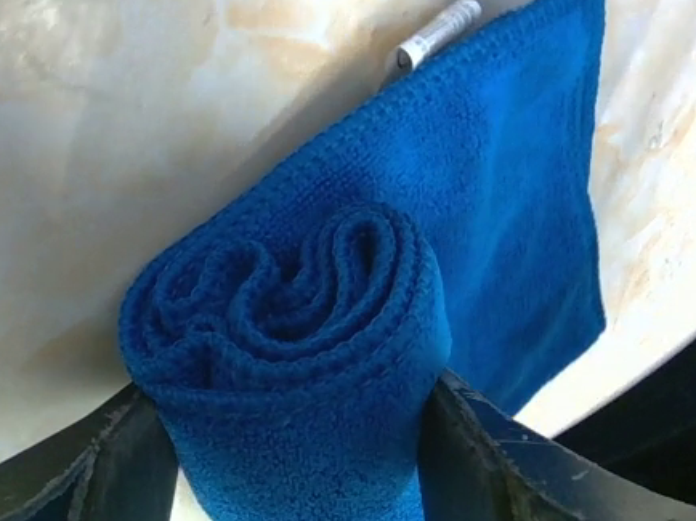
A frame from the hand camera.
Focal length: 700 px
Q: Which way is the dark blue towel @ column 307, row 303 from the fingertips, left or right, and how far, in millimetres?
A: Roughly 3 mm to the right.
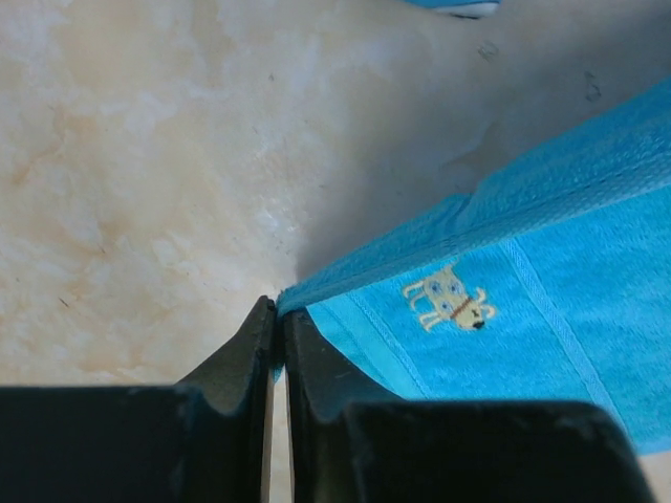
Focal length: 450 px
Q: Which way is the small dog emblem @ column 449, row 299 from the fingertips, left or right, and how far, in millimetres?
A: Roughly 77 mm to the right.
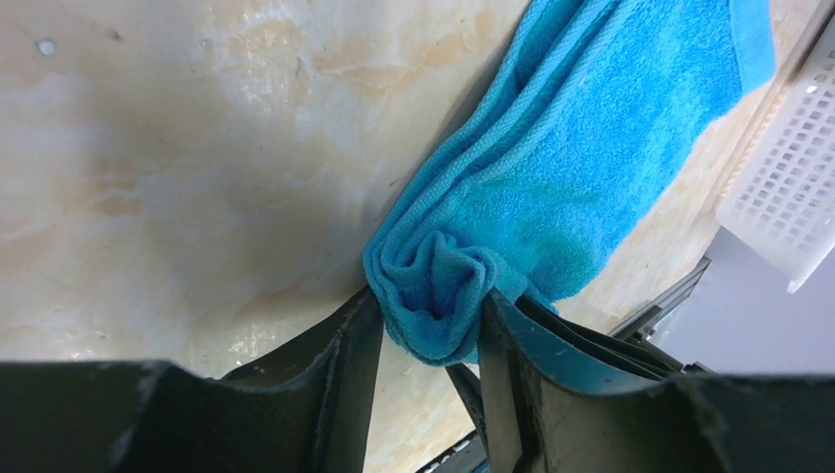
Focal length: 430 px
Q: Which way is the bunched roll @ column 433, row 296 from the fingertips, left or right, and how far, in millimetres?
A: Roughly 3 mm to the right.
